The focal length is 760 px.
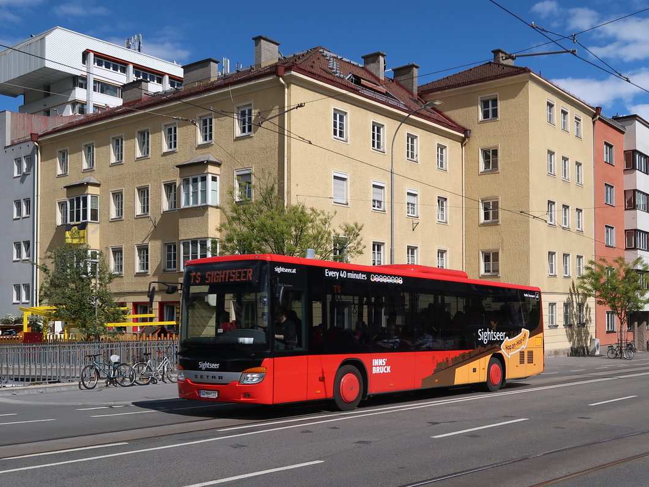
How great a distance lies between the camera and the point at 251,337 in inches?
530

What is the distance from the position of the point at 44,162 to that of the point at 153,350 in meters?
25.6

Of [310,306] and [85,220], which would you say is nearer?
[310,306]

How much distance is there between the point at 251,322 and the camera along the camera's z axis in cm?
1362

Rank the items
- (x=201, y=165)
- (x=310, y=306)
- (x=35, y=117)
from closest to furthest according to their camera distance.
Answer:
1. (x=310, y=306)
2. (x=201, y=165)
3. (x=35, y=117)

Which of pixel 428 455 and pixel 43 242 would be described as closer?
pixel 428 455

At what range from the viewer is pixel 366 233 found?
36.8 m

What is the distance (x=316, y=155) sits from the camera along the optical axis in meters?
34.0

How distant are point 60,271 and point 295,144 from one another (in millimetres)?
10936

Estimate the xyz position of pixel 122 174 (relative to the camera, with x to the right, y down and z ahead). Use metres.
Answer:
(-10.68, -3.67, 40.36)

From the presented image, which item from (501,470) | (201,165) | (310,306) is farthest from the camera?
(201,165)

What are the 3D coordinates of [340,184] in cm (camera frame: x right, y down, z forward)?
(76, -274, 3543)

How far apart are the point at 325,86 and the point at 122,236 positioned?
542 inches

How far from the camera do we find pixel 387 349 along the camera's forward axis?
52.8 ft

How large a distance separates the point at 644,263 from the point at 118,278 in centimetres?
3397

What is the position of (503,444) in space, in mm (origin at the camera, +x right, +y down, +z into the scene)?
(2481, 2785, 10559)

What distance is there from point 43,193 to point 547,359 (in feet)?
99.0

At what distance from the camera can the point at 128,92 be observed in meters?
47.8

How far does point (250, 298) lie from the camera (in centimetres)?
1372

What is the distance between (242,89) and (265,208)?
7958mm

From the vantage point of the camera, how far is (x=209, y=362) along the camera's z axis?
13830 mm

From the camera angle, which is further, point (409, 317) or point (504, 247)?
point (504, 247)

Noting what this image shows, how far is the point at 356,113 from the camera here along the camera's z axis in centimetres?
3640
